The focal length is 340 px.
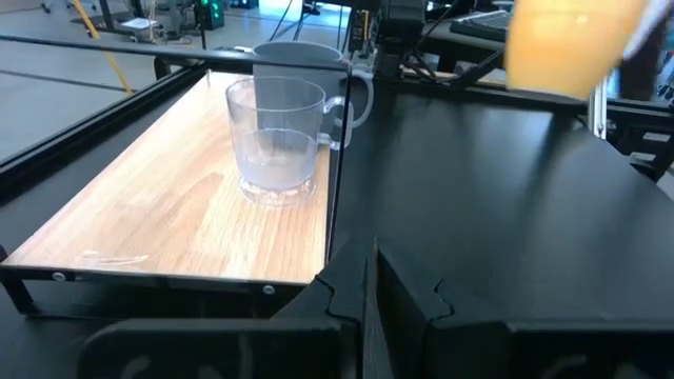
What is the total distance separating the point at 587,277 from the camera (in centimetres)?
28.5

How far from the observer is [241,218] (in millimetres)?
256

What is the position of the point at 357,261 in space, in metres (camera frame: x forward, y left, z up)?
(0.083, -0.004, -0.017)

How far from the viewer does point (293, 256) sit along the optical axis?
225mm

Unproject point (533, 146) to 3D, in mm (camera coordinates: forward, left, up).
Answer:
(505, -289, 69)

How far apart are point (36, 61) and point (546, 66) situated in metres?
3.956

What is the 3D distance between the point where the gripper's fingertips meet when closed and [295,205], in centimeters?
16.4

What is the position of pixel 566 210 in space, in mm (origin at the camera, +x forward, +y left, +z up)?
(374, -250, -19)

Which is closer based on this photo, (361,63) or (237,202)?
(237,202)

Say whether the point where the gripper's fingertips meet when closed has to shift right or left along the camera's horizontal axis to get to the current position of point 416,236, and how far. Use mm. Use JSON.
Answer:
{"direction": "right", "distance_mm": 60}

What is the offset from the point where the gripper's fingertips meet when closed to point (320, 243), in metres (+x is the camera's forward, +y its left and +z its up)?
(0.126, 0.023, -0.016)

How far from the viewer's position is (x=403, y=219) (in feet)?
1.094

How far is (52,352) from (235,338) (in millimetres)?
256

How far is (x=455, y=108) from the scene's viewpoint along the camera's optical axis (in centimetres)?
60.6

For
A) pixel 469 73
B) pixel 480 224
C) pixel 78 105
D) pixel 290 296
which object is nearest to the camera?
pixel 290 296

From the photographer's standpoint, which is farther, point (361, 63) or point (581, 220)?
point (361, 63)

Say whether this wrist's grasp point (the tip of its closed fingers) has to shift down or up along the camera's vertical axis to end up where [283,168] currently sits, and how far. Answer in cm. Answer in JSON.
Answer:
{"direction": "up", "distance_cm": 3.7}

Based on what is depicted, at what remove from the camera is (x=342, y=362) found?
3.8 cm

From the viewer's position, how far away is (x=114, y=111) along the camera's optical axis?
1.535 feet

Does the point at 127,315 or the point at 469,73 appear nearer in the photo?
the point at 127,315

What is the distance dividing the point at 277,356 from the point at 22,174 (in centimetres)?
45.6

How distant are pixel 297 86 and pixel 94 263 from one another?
0.610 feet

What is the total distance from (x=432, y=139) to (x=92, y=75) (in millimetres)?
3262

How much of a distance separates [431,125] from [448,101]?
0.433 feet

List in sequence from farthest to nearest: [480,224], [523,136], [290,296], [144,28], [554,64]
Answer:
[144,28]
[523,136]
[480,224]
[554,64]
[290,296]

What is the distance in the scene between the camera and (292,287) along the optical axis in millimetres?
208

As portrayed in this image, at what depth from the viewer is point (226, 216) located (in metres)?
0.256
